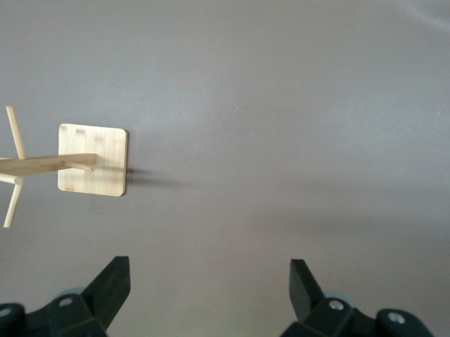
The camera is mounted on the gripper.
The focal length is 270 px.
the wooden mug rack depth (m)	0.60
